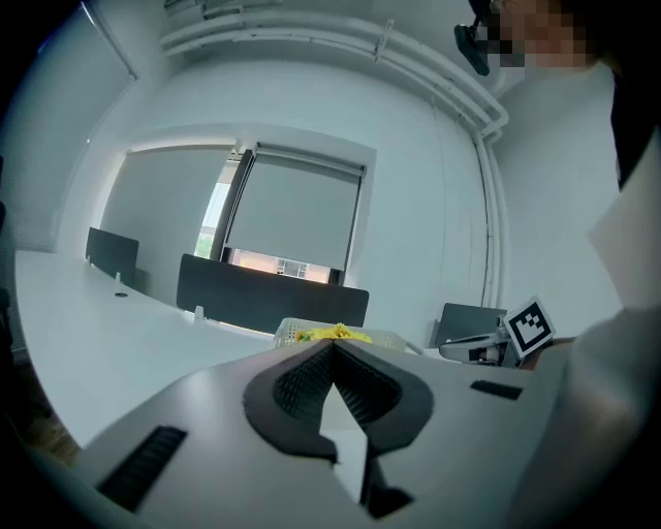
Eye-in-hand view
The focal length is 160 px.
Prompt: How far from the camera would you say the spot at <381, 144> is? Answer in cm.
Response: 76.3

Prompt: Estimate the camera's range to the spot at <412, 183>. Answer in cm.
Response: 79.0

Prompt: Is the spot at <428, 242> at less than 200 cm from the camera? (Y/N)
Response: Y

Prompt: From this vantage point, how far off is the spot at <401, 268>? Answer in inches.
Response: 29.5

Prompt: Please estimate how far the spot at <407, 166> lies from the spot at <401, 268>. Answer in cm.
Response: 61.3

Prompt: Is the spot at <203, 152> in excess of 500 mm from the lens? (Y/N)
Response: Y

